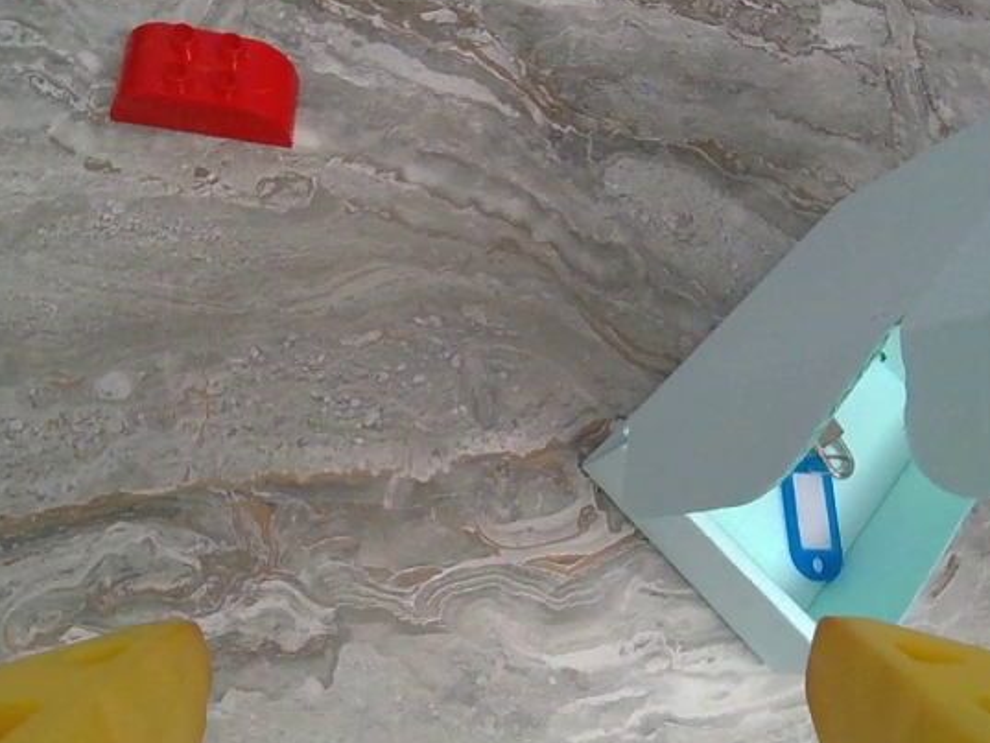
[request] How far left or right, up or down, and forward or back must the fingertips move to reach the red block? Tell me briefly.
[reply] Head 0.110 m left, 0.061 m up and 0.206 m forward.
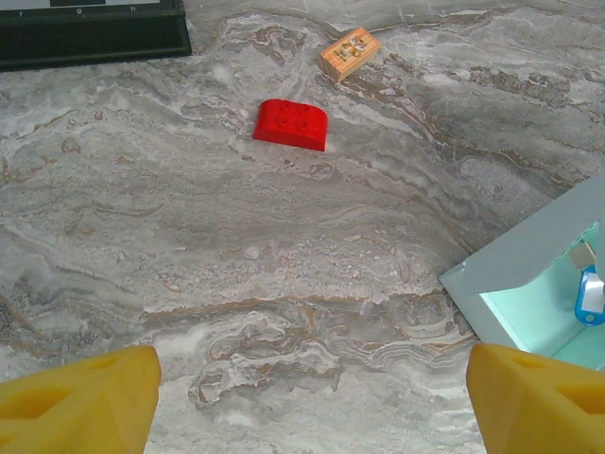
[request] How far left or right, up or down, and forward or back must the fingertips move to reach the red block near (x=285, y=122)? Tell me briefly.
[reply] Head 0.023 m left, 0.017 m up and 0.247 m forward.
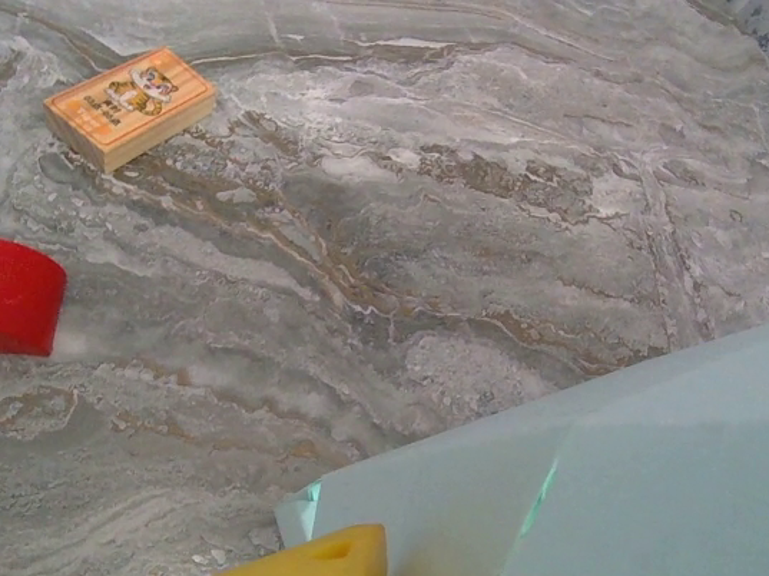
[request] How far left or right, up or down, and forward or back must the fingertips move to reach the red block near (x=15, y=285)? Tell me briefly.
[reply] Head 0.134 m left, 0.013 m up and 0.096 m forward.
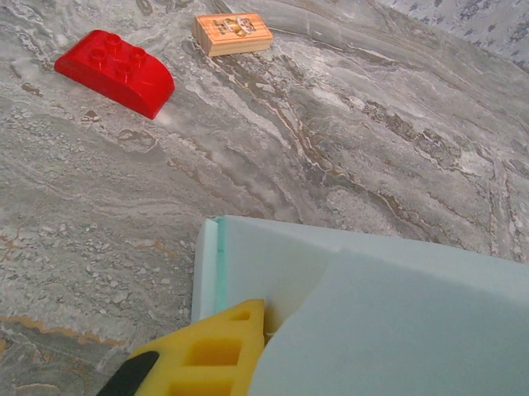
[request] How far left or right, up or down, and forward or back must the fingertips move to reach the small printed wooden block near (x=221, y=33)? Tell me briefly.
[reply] Head 0.040 m left, 0.080 m up and 0.209 m forward.
